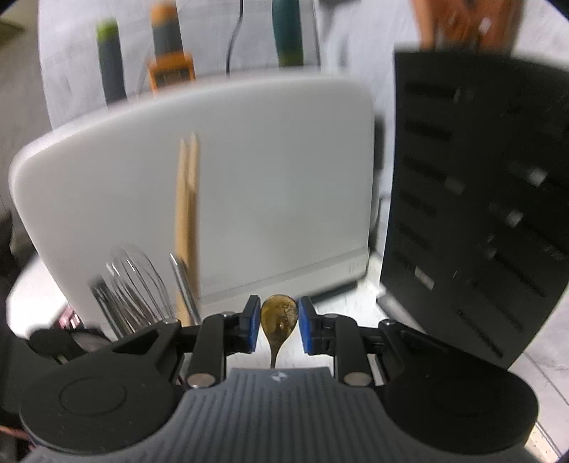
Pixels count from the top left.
Operator: Give me the depth of point (458,281). Give it in cm.
Robot: 16.0
Operator: What's the straight distance from point (478,392) over to point (335,107)? Give it in cm.
Robot: 23.7
Operator: Find the distance between point (110,132) and the camera. Give it in cm.
Robot: 16.5
Operator: camera to point (335,107) distance pls
Give it in cm.
Robot: 21.9
Operator: Say the depth of point (385,146). Give it in cm.
Robot: 26.6
